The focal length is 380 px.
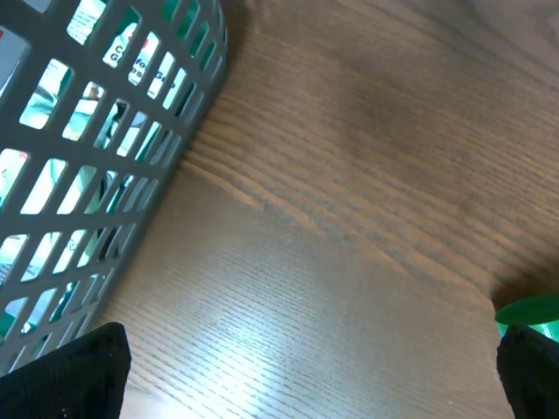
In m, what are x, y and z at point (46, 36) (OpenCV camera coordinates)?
(-0.083, -0.062, 0.142)

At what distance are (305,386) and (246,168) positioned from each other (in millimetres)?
194

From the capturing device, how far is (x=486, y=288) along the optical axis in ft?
0.993

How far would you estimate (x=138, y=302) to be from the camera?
34.2cm

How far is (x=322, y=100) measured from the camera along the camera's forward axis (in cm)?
33.1

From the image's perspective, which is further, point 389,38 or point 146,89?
point 389,38

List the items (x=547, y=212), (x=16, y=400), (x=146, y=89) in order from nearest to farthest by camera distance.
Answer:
(x=16, y=400), (x=146, y=89), (x=547, y=212)

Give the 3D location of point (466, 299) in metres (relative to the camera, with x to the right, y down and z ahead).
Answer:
(0.158, 0.076, 0.304)

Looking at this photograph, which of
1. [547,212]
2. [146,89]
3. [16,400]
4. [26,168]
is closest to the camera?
[16,400]

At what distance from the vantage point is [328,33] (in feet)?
1.095

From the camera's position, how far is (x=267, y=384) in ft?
1.059

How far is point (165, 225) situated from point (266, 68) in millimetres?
165

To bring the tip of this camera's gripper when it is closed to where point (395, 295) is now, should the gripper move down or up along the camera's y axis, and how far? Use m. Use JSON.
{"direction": "down", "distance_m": 0.039}

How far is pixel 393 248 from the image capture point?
31.5cm

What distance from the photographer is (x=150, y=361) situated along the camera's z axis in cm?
33.8

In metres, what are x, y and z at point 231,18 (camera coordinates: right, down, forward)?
(-0.043, -0.173, 0.347)

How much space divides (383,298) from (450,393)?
96 millimetres

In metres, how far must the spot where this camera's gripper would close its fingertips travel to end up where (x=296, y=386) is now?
0.253

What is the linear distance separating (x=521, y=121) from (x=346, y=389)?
27.4 cm

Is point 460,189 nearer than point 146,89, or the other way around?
point 146,89

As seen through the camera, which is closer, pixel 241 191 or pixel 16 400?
pixel 16 400

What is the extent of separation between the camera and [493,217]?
30.5 centimetres

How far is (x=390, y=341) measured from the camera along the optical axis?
0.311 metres

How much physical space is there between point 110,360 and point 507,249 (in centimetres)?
31.4

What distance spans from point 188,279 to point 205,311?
31mm

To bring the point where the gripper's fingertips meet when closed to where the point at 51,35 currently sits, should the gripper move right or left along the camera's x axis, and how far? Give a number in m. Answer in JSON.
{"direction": "left", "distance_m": 0.090}

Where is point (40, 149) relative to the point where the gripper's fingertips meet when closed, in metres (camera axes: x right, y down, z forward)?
(-0.107, -0.059, 0.071)
